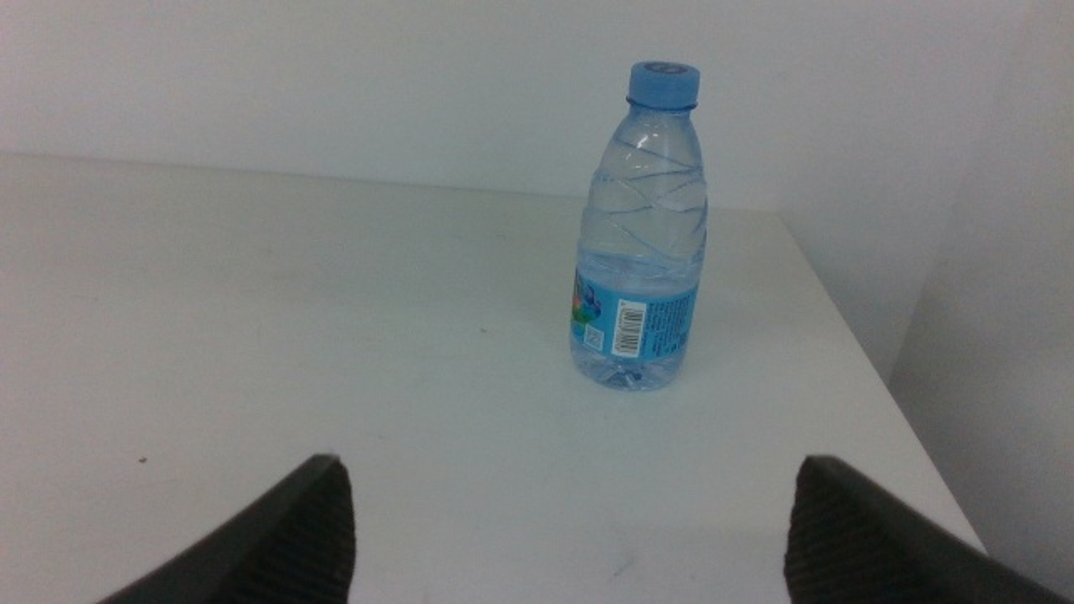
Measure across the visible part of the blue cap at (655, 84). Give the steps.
Actual size ~ 3.2 cm
Edges: (629, 82), (696, 89)
Size in the image = sqrt((696 - 629)**2 + (89 - 82)**2) = 67 px
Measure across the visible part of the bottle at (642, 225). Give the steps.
Actual size ~ 6.3 cm
Edges: (582, 215), (705, 236)
Size in the image = sqrt((705 - 582)**2 + (236 - 215)**2) = 125 px
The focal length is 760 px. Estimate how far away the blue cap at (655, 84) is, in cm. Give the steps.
Distance from the camera = focal length * actual size / size in the image = 760 * 3.2 / 67 = 36.3 cm
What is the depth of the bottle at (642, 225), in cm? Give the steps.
Distance from the camera = focal length * actual size / size in the image = 760 * 6.3 / 125 = 38.3 cm
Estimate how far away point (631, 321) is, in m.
0.391
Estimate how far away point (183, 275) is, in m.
0.475
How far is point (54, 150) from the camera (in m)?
0.631
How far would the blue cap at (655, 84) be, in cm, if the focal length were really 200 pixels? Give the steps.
Distance from the camera = focal length * actual size / size in the image = 200 * 3.2 / 67 = 9.6 cm
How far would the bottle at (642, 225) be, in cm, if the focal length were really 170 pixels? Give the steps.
Distance from the camera = focal length * actual size / size in the image = 170 * 6.3 / 125 = 8.6 cm
